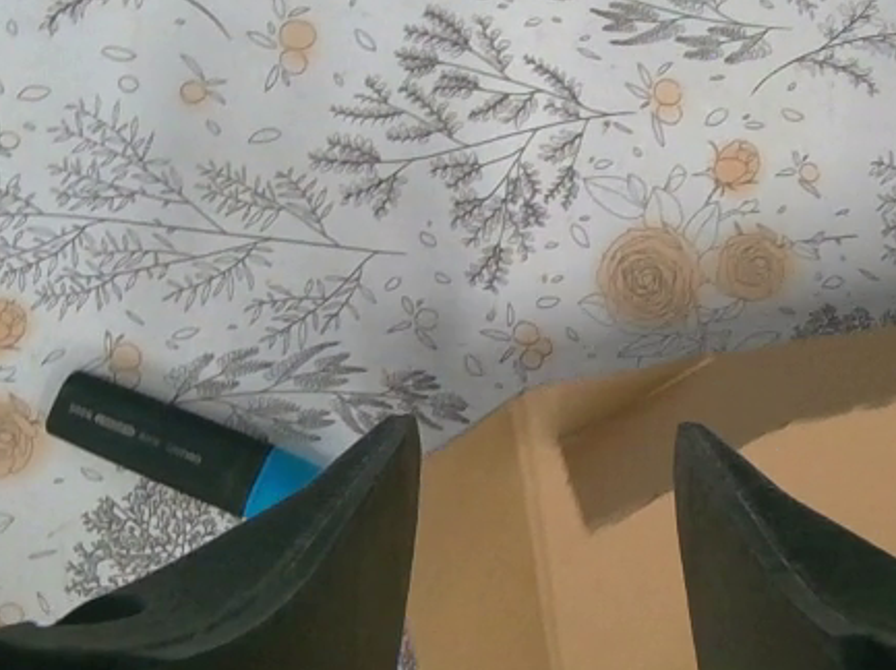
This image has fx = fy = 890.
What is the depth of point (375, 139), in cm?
32.5
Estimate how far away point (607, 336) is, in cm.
33.5
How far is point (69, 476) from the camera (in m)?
0.309
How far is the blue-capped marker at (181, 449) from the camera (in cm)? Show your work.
Physical size ≈ 2.5 cm
Opposite edges: (167, 485), (195, 414)
Size in the image = sqrt((195 - 167)^2 + (485 - 414)^2) = 76 px
Distance from the camera = focal length * physical size / size in the image = 890 * 2.5 / 76 = 29.3 cm
